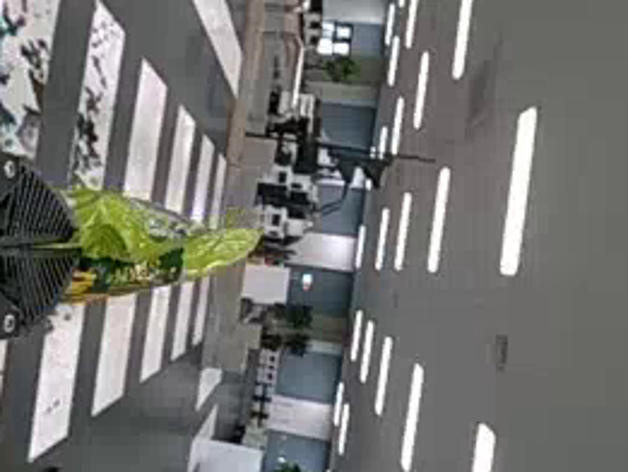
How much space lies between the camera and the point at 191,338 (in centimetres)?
567.2

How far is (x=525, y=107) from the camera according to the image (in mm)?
4446

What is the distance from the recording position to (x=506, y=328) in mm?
4108

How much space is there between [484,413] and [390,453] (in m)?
3.460

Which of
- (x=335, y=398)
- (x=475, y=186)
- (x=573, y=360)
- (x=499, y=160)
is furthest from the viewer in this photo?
(x=335, y=398)

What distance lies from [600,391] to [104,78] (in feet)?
9.817

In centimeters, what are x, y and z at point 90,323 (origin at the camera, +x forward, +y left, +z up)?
(283.2, 128.1, -50.5)

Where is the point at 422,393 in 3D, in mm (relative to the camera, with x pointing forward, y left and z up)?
(6237, -1222, -1828)

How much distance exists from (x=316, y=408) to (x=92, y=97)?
45.953 feet

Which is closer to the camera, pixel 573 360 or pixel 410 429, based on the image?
pixel 573 360

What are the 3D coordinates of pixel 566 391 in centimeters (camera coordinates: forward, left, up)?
(313.5, -139.7, -87.5)

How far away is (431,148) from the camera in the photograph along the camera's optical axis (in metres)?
7.641

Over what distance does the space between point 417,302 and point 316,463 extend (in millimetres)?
9685

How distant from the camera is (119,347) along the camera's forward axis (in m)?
3.370

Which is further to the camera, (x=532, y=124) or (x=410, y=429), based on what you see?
(x=410, y=429)

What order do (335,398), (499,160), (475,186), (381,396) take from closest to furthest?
(499,160)
(475,186)
(381,396)
(335,398)

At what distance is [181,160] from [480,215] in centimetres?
282.3

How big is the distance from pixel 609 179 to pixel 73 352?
10.022 ft

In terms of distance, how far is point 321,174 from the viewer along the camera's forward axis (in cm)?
1186.1

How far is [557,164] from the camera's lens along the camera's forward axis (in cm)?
372.9

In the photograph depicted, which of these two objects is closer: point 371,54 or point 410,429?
point 410,429

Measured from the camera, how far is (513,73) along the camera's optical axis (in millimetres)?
4869

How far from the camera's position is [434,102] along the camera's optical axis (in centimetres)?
800.9
